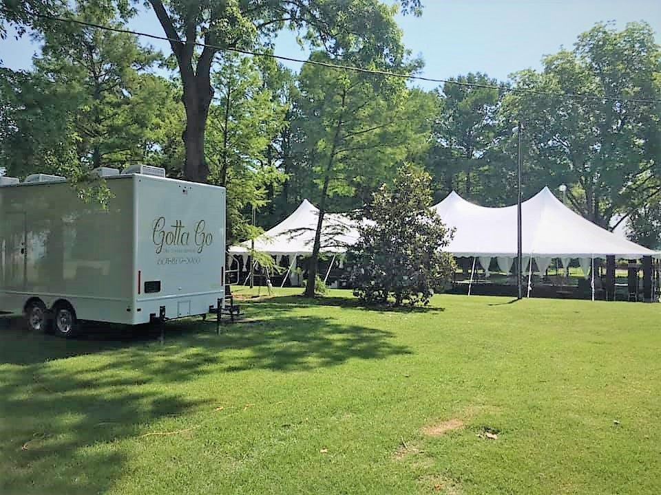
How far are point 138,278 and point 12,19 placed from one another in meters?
3.75

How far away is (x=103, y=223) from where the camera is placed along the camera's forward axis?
891 centimetres

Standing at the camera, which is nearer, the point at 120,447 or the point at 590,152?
the point at 120,447

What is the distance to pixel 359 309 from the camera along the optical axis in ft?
50.1

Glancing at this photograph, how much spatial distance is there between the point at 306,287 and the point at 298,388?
520 inches

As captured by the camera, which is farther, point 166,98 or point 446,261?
point 166,98

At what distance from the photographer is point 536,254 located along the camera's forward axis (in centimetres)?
2066

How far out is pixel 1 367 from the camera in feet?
23.7

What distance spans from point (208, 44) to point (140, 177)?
609cm

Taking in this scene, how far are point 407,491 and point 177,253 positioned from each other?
6.61 meters

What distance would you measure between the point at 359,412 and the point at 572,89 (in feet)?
111

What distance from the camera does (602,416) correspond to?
17.4 ft

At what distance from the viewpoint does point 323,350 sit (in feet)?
28.5

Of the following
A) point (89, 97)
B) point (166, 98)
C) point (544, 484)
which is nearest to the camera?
point (544, 484)

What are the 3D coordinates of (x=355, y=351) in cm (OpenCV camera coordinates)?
(37, 154, 859)

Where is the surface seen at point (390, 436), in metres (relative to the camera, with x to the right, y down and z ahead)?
(0.48, 1.52, 4.68)

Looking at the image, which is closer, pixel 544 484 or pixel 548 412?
pixel 544 484

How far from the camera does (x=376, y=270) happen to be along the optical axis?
638 inches

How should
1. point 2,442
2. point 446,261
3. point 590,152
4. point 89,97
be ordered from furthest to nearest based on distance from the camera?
point 590,152 → point 446,261 → point 89,97 → point 2,442

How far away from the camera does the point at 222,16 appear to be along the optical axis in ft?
39.5

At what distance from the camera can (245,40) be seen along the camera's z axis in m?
13.3

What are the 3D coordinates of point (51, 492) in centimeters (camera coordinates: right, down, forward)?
(-173, 153, 362)

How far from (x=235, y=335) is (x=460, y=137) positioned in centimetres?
4173
